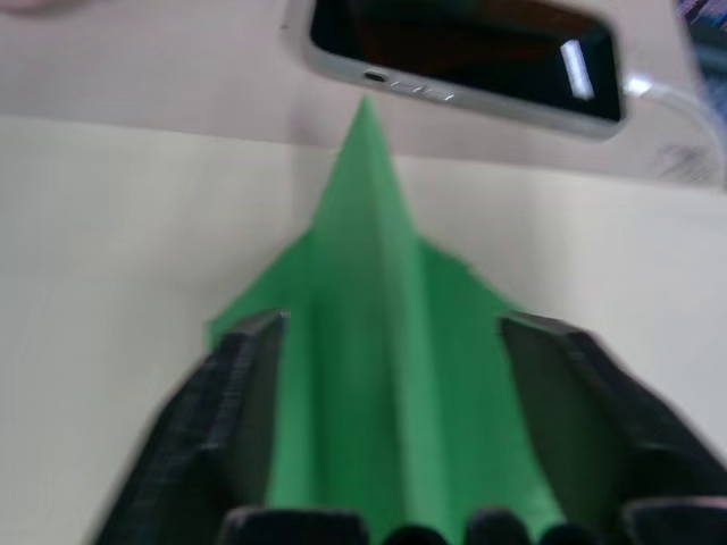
Operator: Depth to the point at (289, 130), please. Roughly is fine. Tell me briefly.
Robot: Roughly 7 inches.
Operator: What's the z-distance of the point at (415, 325) from the camera? Roughly is fine. Tell me briefly.
Robot: The camera is 5 inches from the point at (415, 325).
Operator: What depth would a depth sensor at the camera report for the point at (268, 469)? Roughly is fine. Tell me briefly.
Robot: It's about 3 inches away.
Operator: distance from camera to the point at (427, 438)? Roughly is fine. Tell me briefly.
Robot: The camera is 5 inches from the point at (427, 438).
Operator: Next, the distance between the point at (415, 325) and the point at (201, 410). Roughly is fine. Tell me briefly.
Robot: ~3 inches
